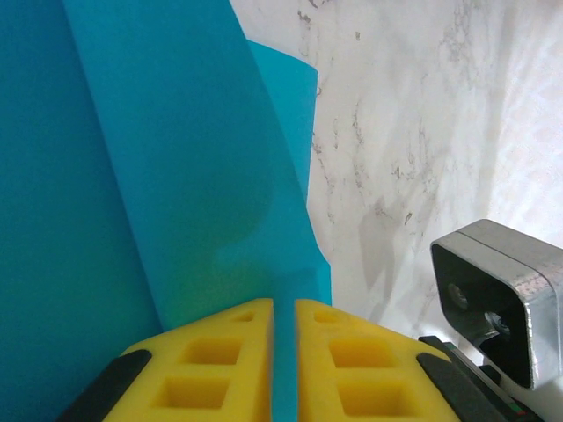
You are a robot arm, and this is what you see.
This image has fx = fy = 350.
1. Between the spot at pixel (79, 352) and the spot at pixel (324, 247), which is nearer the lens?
the spot at pixel (79, 352)
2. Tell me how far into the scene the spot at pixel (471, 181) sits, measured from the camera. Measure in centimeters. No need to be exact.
47 centimetres
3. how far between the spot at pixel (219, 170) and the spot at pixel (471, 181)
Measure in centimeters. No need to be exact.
48 centimetres
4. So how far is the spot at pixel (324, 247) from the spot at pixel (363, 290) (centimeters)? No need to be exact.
6 centimetres
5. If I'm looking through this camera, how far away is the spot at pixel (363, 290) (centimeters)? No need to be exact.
17 centimetres
